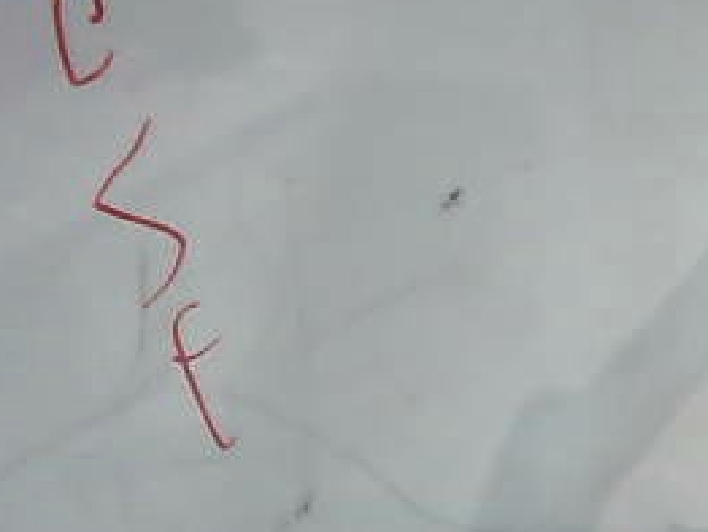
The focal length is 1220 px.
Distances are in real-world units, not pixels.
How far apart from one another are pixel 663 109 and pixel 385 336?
15.6cm

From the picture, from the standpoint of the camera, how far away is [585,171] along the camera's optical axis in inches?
18.11

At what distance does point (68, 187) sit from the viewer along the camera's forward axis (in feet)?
1.008

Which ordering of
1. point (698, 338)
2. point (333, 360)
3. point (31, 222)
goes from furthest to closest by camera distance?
point (698, 338) > point (333, 360) > point (31, 222)

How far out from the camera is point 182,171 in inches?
12.95

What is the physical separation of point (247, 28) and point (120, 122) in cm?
4.2

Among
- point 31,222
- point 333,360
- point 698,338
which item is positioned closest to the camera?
point 31,222

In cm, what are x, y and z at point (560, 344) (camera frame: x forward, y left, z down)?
(50.1, -8.5, 3.2)

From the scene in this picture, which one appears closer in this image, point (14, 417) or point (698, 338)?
point (14, 417)

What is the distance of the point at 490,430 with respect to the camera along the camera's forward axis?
487 millimetres

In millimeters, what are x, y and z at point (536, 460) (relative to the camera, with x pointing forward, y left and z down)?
(526, -79, 85)

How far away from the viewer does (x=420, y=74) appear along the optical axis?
14.81 inches

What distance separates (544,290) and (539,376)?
4.4cm

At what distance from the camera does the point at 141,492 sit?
364 mm

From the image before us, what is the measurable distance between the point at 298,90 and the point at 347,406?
11.8 cm

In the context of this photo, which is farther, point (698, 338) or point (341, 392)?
point (698, 338)

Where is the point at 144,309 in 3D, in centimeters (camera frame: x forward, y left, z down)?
(33.8, 5.5, 1.2)

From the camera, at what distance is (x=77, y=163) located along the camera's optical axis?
0.306 meters

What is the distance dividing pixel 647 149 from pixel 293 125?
0.191 meters

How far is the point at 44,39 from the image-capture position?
0.947 ft

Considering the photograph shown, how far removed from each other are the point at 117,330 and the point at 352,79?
9.6 centimetres

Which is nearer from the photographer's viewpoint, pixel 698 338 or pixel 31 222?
pixel 31 222

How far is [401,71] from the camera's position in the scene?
1.214 feet
